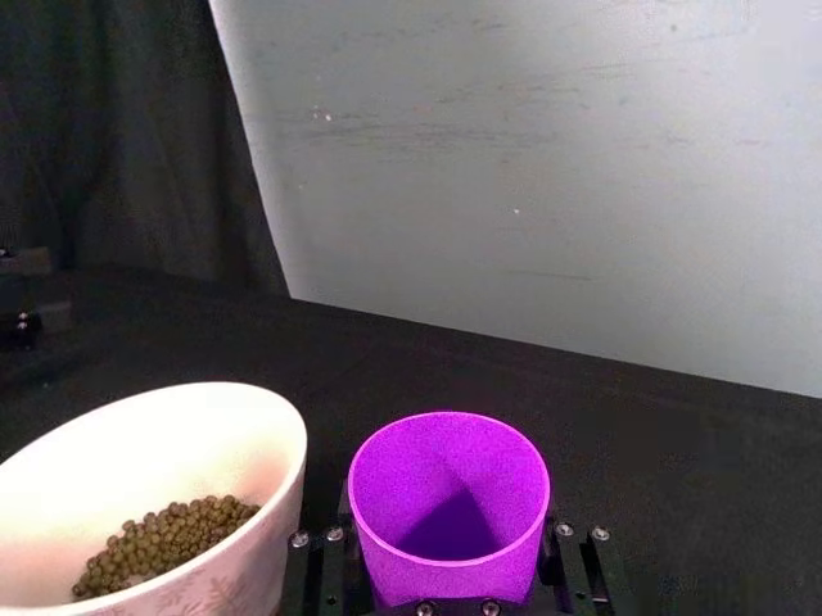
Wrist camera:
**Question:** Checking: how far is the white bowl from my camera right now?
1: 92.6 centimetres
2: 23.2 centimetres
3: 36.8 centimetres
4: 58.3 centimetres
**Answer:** 2

